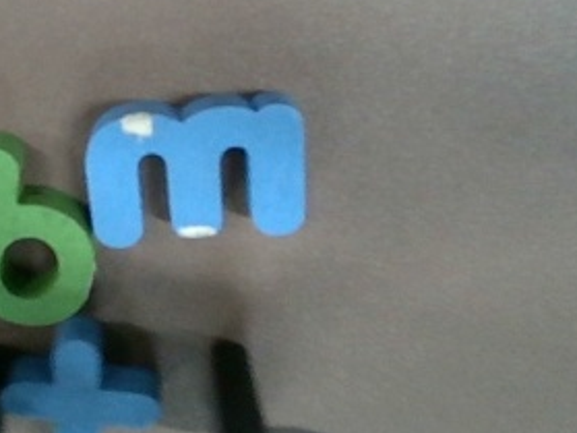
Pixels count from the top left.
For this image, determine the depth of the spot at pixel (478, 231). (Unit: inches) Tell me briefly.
Maybe 6.1 inches.

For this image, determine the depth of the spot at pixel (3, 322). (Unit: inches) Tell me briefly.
Maybe 5.8 inches.

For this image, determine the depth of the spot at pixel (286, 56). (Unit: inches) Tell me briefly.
Maybe 5.3 inches.

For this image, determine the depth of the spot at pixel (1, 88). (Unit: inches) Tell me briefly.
Maybe 5.0 inches.

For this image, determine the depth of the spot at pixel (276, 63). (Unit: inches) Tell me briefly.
Maybe 5.3 inches.

